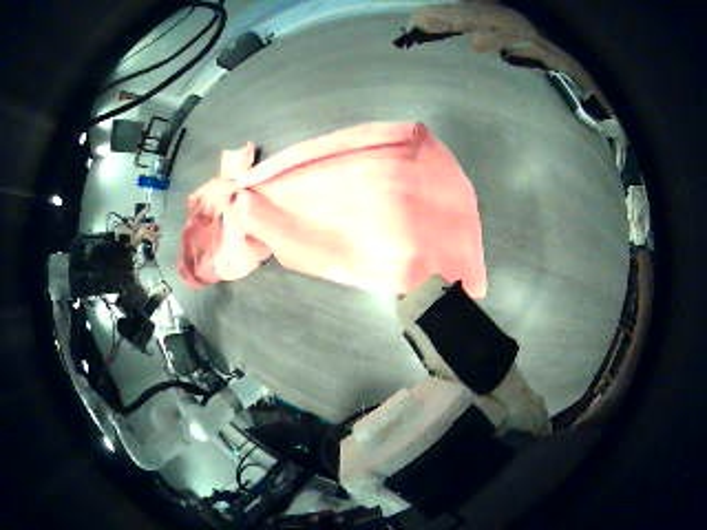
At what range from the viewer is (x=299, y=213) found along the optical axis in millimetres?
243

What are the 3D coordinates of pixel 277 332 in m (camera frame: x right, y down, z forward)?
(-0.138, 0.141, 0.298)

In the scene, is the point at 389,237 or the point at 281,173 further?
the point at 281,173

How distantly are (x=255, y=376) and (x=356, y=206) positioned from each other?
483 mm

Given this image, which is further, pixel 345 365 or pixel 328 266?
pixel 345 365

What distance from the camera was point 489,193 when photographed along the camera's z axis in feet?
0.519

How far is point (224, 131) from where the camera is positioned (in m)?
0.349

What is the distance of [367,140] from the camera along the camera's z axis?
18.2 centimetres

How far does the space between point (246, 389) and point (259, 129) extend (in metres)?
0.740

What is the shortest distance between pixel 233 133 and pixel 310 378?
63.7cm

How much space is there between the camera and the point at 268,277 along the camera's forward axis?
0.293 meters

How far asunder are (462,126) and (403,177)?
123 millimetres

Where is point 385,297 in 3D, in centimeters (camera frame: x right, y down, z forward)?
(5.1, 4.9, 21.8)

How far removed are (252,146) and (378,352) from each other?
16.99 inches

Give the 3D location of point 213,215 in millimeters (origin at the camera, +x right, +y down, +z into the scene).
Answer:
(-290, -98, 291)

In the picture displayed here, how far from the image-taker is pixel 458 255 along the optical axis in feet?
0.581

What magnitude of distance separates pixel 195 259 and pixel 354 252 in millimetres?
365

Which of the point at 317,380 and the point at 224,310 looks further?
the point at 224,310

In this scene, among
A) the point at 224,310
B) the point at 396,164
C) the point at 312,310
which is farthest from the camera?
the point at 224,310

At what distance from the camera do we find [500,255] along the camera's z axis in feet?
0.522

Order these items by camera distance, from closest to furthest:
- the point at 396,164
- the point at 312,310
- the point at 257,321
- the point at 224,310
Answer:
the point at 396,164 → the point at 312,310 → the point at 257,321 → the point at 224,310

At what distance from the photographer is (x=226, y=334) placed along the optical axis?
0.379m

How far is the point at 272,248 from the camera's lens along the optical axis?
0.694 ft
